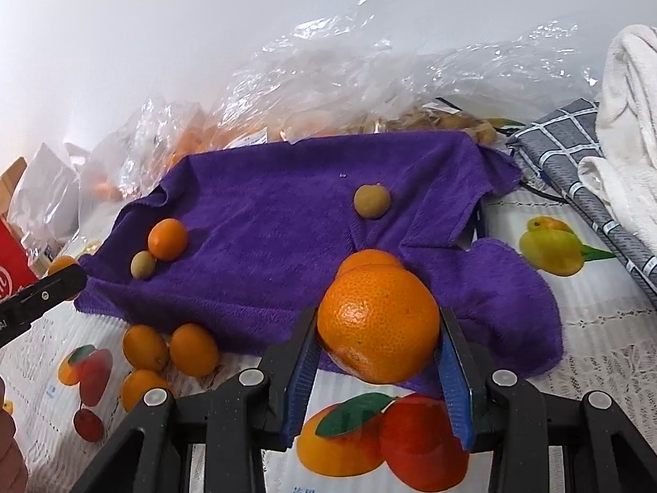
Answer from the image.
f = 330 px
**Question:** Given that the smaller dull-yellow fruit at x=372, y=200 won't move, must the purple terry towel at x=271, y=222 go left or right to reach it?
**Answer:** right

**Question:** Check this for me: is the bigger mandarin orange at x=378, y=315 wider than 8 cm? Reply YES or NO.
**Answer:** NO

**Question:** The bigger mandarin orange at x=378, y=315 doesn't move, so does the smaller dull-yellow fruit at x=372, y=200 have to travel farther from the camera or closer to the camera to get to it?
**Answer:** closer

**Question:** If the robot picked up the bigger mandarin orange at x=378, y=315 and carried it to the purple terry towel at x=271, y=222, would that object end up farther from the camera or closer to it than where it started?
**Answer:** farther

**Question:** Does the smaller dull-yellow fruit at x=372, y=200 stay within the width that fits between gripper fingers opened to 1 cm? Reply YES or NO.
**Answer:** NO

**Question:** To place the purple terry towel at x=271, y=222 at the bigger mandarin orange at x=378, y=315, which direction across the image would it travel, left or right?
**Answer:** right

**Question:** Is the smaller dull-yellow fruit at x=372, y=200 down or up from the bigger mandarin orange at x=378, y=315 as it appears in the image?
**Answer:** up

